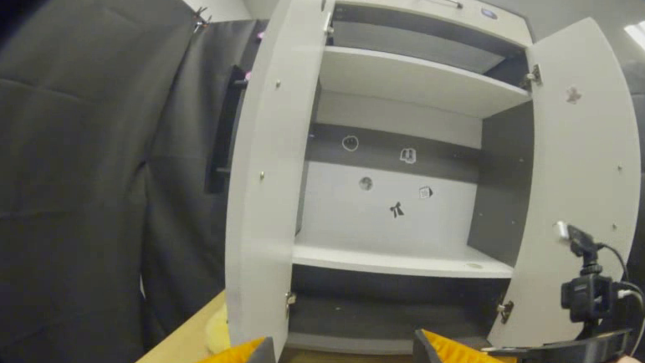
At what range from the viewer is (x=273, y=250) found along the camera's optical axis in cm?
30.7

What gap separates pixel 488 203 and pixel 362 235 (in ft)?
1.159

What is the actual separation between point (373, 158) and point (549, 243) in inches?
19.08

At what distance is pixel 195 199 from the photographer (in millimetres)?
858

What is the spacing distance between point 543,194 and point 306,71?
492 mm

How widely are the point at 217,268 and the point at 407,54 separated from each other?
1015mm

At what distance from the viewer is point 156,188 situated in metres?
0.858

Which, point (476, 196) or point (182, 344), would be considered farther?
point (476, 196)

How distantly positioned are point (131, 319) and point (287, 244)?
782 millimetres

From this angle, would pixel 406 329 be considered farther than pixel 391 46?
No

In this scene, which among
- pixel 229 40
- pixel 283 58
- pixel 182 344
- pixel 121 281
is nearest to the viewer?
pixel 283 58

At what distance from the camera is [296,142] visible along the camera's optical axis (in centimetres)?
36.5

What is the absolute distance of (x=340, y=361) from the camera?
496mm

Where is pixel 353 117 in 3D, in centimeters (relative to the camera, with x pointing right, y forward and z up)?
(8.0, 69.6, 19.6)

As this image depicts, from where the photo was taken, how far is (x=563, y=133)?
0.339 meters

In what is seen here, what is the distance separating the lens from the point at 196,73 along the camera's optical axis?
922mm

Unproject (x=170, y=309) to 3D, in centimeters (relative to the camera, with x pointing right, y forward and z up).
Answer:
(-63.2, 83.2, -55.6)

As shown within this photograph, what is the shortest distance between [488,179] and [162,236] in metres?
1.094

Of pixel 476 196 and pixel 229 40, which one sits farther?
pixel 229 40

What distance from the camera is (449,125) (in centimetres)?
69.2

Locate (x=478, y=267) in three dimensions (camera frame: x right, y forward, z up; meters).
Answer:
(0.312, 0.442, -0.189)

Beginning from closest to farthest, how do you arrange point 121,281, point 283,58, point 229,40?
point 283,58, point 121,281, point 229,40

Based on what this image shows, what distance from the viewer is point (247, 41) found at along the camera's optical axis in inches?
37.15
